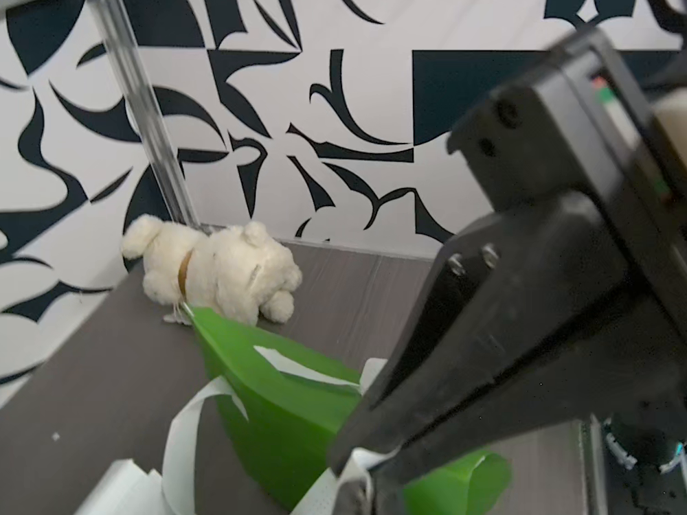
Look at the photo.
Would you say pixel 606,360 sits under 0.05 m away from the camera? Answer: no
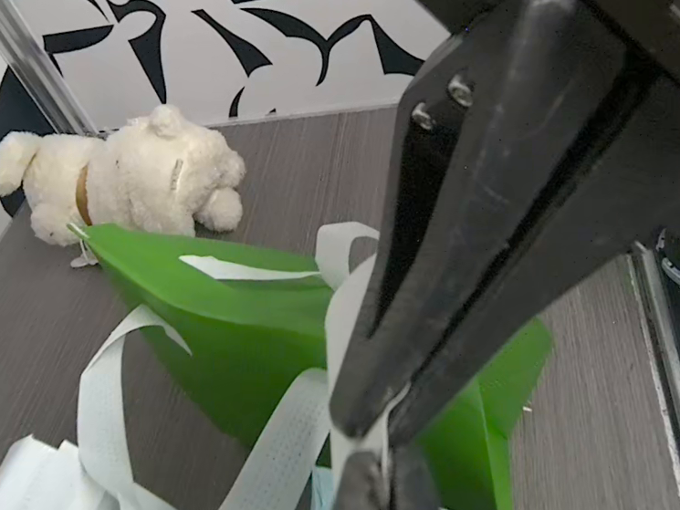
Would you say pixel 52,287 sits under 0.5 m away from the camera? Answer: no
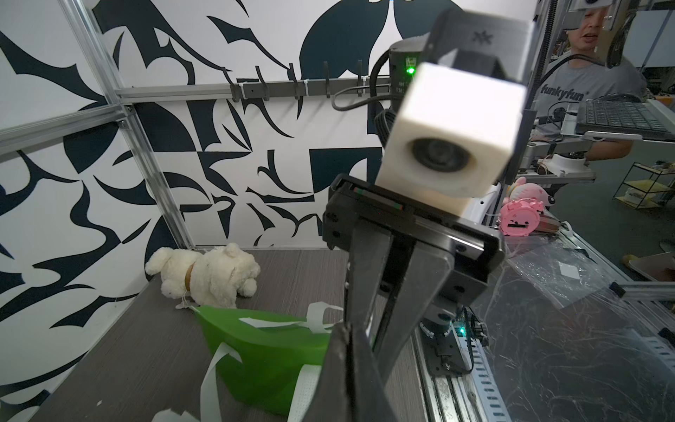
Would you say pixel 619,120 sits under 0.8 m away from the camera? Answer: yes
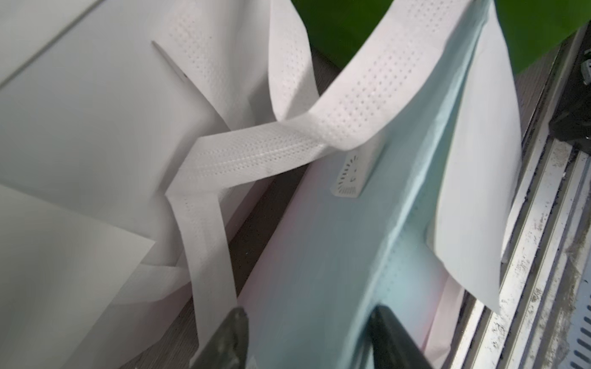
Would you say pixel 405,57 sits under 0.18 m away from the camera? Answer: yes
